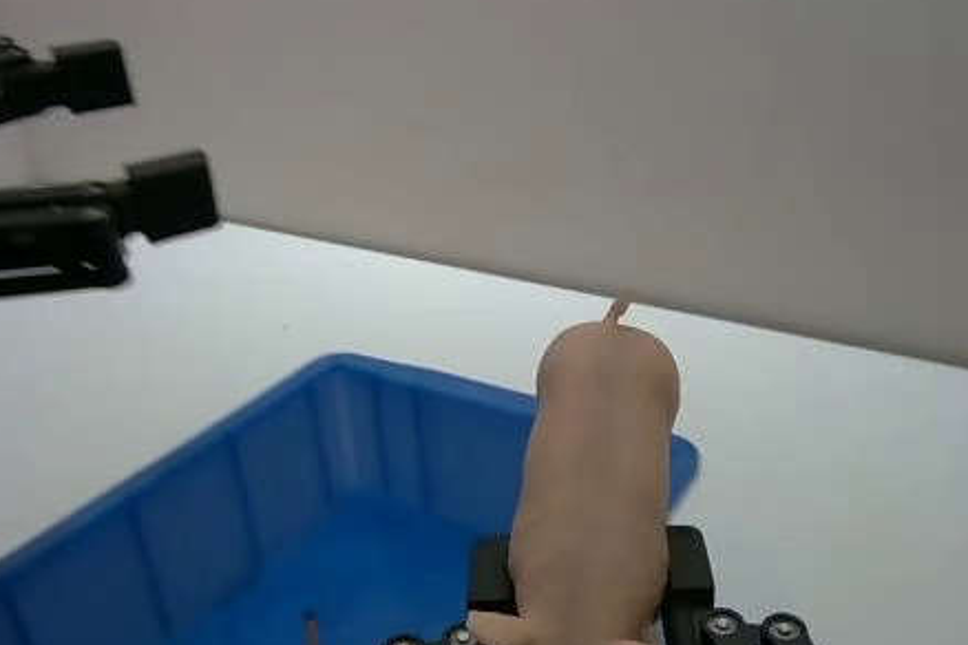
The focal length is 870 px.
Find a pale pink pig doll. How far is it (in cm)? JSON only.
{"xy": [588, 559], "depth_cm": 14.9}
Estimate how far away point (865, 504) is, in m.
0.404
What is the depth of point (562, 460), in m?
0.158
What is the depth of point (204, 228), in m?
0.211
